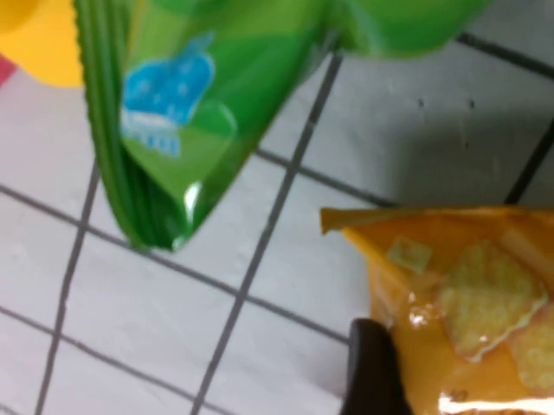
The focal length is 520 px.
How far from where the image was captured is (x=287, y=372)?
0.144 m

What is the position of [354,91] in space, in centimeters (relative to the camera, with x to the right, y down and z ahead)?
(1.8, -2.9, 11.7)

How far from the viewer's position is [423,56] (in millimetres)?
111

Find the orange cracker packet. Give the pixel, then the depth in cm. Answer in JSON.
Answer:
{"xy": [450, 303], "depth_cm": 9.4}

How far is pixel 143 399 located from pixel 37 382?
0.117 feet

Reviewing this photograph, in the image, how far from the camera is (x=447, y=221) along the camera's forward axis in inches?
3.75

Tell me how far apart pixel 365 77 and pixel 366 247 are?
4.0 cm

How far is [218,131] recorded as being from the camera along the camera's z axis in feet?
0.218

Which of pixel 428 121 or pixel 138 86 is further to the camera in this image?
pixel 428 121

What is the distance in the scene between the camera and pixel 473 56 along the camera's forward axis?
11.0 centimetres

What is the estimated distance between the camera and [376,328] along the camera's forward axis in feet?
0.358

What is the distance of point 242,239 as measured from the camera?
0.134 meters

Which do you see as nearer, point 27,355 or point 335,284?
point 335,284

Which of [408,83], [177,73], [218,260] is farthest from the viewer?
[218,260]

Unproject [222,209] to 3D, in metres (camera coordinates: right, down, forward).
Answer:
(-0.013, -0.003, 0.133)

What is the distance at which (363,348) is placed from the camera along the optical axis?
9.9cm

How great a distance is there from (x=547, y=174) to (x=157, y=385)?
0.387 feet

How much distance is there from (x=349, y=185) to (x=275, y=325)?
4.4cm
